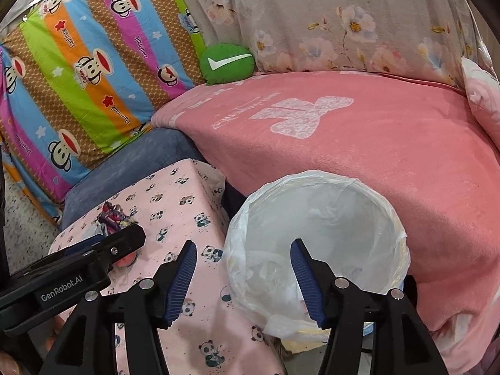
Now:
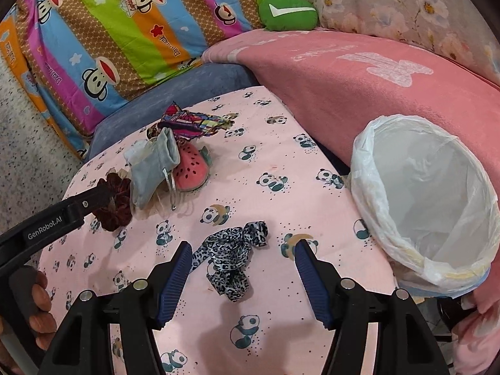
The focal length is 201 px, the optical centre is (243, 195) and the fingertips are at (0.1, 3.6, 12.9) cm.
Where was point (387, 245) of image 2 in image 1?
[238, 307]
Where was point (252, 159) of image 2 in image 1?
[164, 240]
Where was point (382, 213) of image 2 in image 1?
[235, 284]
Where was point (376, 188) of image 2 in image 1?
[235, 262]
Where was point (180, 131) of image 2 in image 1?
[109, 227]
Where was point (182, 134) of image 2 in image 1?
[110, 230]
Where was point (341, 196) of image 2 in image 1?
[216, 268]
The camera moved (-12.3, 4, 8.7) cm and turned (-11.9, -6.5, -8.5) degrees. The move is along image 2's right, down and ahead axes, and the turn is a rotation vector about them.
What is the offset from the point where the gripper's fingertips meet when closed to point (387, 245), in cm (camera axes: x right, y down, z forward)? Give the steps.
Match in image 1: (238, 307)
Lens distortion: too large to triangulate
Depth by eye: about 13.9 cm
Right of the camera: about 12.6 cm
Down from the camera: about 4.4 cm
Offset = (right, down, depth) - fingertips = (12.6, 4.4, 13.9) - (0.1, 3.6, 12.9) = (12.5, 0.8, 1.0) cm
Between the fingers? no
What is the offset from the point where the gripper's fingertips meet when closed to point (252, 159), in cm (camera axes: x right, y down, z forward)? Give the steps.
Match in image 1: (164, 240)
Lens distortion: too large to triangulate
Depth by eye: about 27.7 cm
Right of the camera = (x - centre x) * depth / focal length = (252 - 243) * 27.7 / 201 = 1.2 cm
Down from the camera = (y - centre y) * depth / focal length = (159 - 195) * 27.7 / 201 = -5.0 cm
Offset = (right, down, depth) - fingertips = (1.2, -5.0, 27.7) - (0.1, 3.6, 12.9) = (1.1, -8.6, 14.8) cm
Between the fingers? no
